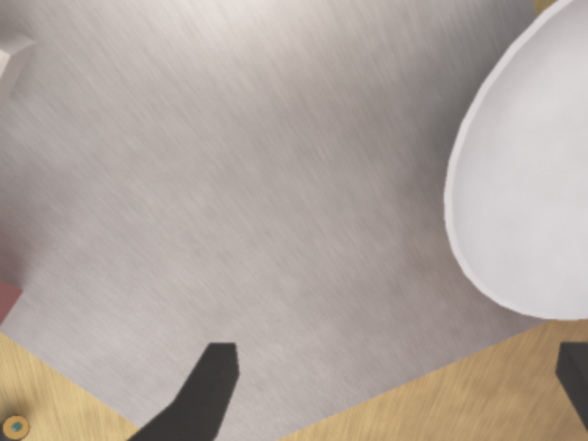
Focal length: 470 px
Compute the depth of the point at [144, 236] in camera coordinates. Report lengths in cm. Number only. 22.5
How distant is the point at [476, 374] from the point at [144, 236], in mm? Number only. 219
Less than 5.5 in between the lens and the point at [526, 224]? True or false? false
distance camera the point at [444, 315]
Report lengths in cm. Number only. 26.2
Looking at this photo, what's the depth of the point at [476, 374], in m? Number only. 0.295
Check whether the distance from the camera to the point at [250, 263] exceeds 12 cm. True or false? true
